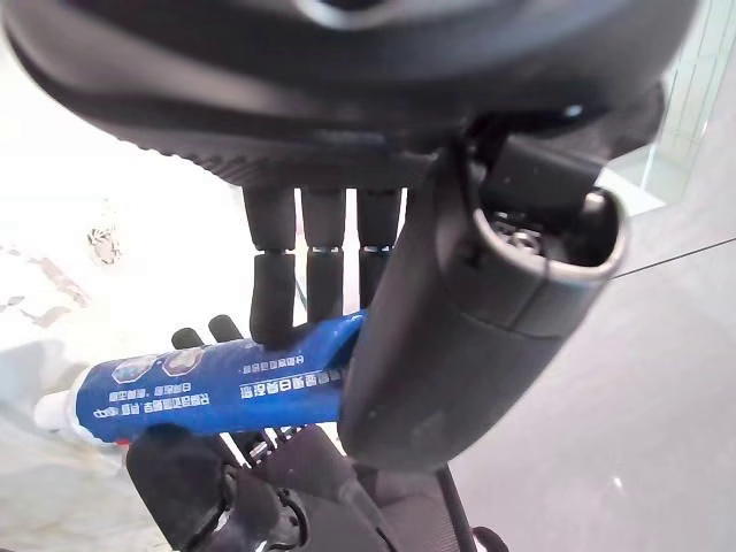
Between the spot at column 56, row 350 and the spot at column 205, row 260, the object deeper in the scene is the spot at column 205, row 260.
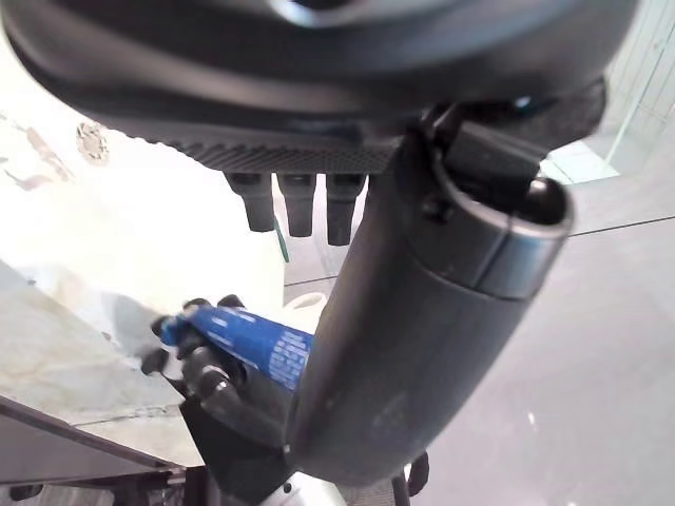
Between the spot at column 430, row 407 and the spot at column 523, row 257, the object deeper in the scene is the spot at column 430, row 407.
